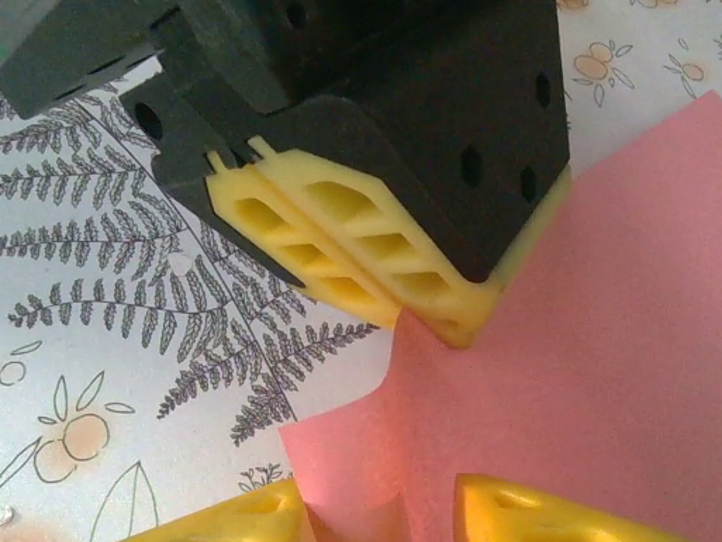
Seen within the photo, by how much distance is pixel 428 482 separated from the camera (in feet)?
0.378

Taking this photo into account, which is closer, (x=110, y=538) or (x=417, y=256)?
(x=417, y=256)

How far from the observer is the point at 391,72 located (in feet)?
0.219

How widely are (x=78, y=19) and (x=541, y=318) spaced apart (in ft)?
0.399

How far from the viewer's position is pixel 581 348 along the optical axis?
145mm

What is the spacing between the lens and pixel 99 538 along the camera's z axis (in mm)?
120

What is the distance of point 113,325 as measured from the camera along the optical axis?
141 mm

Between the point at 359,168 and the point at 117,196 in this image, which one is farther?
the point at 117,196

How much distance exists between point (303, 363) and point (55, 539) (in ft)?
0.218

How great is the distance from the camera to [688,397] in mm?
146

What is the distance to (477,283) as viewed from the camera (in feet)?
0.279

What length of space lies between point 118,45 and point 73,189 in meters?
0.098

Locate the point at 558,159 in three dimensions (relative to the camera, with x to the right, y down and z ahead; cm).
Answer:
(3.5, -2.0, 9.7)

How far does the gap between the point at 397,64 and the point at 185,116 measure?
0.034 meters

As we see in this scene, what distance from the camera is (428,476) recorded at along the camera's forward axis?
116mm

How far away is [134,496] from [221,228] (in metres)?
0.067

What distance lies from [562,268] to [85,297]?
0.130m

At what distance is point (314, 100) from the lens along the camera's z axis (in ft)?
0.210

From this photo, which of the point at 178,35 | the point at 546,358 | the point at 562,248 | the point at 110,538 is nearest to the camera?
the point at 178,35

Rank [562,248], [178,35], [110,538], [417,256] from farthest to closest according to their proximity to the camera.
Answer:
1. [562,248]
2. [110,538]
3. [417,256]
4. [178,35]

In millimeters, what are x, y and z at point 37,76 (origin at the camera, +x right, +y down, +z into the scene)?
(-51, -30, 88)

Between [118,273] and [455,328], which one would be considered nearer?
[455,328]

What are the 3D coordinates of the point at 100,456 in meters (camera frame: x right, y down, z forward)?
(-0.060, 0.043, 0.127)
